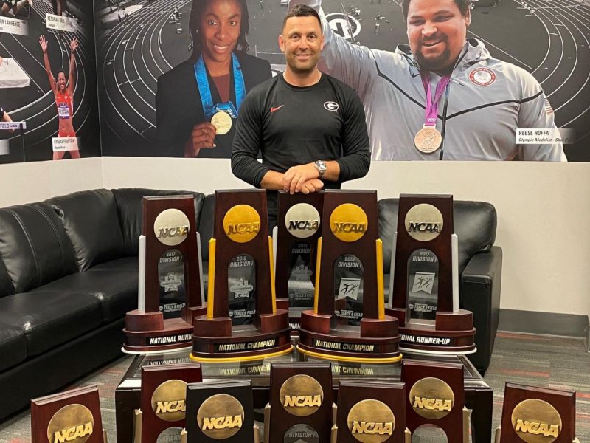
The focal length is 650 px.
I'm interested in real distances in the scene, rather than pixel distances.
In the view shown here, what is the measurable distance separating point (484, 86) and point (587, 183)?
2.81 ft

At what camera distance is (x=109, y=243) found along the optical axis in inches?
164

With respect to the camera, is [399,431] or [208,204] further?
[208,204]

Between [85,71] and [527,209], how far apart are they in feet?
10.6

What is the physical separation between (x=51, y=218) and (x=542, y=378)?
2.87 m

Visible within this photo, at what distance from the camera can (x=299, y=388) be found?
1.64m

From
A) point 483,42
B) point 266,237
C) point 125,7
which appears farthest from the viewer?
point 125,7

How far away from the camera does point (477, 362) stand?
331cm

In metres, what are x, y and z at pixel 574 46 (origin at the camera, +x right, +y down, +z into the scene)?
(1.66, -1.04, 3.83)

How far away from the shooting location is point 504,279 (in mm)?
4127

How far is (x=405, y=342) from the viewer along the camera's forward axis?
1903 millimetres

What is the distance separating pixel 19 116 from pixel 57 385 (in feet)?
5.99

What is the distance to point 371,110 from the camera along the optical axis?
421 centimetres

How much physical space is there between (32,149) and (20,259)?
1.02 metres

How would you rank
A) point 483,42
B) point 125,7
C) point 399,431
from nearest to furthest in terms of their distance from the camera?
1. point 399,431
2. point 483,42
3. point 125,7

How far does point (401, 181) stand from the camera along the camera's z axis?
4.23 metres

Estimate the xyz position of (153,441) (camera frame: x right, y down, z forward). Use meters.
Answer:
(-0.37, 0.57, 1.69)

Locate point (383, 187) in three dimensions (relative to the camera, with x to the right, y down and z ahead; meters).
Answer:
(0.58, -0.23, 4.29)

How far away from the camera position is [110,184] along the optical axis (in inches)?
194

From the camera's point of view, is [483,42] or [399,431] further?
[483,42]

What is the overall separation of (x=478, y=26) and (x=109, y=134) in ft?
8.98

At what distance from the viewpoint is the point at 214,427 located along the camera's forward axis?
1.56 m
